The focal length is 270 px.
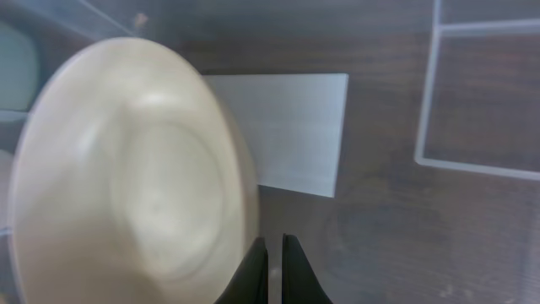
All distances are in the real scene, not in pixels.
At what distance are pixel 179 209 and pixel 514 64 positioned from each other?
20.8cm

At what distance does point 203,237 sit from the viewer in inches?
7.14

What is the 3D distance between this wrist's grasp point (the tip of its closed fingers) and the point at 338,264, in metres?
0.08

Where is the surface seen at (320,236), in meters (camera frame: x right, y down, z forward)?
(0.032, 0.052, 0.164)

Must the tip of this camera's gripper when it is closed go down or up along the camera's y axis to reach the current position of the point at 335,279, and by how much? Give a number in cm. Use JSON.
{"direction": "down", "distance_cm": 4.0}

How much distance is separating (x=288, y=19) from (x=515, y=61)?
0.409 feet

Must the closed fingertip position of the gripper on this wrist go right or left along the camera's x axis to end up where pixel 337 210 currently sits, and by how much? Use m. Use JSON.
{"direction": "right", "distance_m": 0.041}

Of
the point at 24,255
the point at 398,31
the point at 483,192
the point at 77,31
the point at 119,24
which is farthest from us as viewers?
the point at 77,31

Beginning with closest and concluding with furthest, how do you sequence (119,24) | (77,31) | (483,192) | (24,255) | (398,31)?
(483,192)
(398,31)
(24,255)
(119,24)
(77,31)

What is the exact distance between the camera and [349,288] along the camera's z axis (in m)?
0.15

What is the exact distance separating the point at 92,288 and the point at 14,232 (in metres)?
0.07

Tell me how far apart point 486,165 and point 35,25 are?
44.6 cm

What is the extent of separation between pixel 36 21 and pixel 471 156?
17.31 inches

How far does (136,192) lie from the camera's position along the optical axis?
209 millimetres

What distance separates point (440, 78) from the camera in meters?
0.14

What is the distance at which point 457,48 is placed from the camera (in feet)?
0.46

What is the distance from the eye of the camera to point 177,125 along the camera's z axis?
0.633 feet

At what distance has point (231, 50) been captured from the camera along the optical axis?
0.20m

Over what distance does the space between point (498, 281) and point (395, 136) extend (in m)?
0.08

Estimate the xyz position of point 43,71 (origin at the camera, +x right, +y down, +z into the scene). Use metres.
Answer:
(-0.252, -0.089, 0.304)

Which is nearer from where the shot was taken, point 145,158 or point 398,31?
point 398,31

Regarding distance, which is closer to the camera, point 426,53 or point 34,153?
point 426,53

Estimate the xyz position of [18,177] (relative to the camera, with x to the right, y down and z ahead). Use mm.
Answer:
(-176, 19, 191)

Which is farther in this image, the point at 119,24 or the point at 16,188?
the point at 119,24

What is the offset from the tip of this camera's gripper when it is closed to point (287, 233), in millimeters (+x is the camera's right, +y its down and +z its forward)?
(13, 17, 78)

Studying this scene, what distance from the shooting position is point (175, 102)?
0.618 ft

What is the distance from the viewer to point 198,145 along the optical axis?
0.19 metres
